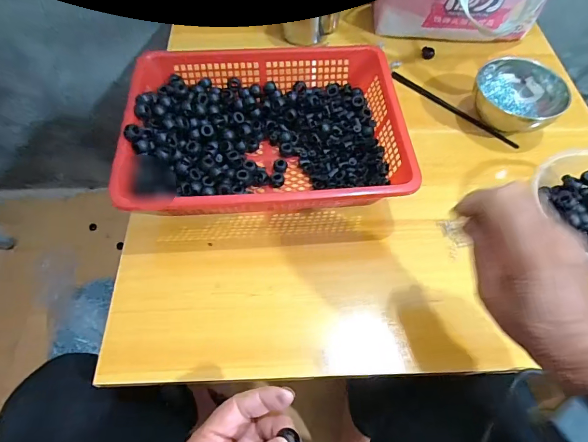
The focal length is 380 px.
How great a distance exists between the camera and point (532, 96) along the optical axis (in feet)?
1.604

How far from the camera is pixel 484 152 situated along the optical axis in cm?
48.7

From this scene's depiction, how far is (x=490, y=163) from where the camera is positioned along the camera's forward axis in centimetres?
47.4

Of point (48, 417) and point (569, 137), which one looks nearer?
point (48, 417)

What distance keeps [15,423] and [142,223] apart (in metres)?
0.211

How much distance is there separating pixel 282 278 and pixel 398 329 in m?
0.126

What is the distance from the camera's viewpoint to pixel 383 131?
43.5 centimetres

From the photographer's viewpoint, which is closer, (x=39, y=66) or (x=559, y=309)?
(x=559, y=309)

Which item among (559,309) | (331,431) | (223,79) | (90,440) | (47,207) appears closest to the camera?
(559,309)

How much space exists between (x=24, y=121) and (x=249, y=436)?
962 millimetres

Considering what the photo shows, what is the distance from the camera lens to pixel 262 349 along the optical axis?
1.194 feet

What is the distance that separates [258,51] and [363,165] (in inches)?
7.58

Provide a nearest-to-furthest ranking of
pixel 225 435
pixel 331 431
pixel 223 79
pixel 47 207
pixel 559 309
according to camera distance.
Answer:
pixel 559 309, pixel 225 435, pixel 223 79, pixel 331 431, pixel 47 207

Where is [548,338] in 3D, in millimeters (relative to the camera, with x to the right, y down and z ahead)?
(164, 75, 247)

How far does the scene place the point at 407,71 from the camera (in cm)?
56.1

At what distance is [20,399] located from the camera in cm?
35.2

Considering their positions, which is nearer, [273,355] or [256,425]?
[256,425]

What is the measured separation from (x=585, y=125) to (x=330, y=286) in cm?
42.3

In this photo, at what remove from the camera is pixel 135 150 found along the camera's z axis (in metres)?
0.392

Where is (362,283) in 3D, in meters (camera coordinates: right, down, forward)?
(0.070, 0.063, 0.393)

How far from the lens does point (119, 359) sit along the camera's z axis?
0.353m

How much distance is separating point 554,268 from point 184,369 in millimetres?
309

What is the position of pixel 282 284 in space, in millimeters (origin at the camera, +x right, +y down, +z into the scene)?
(-12, 64, 388)
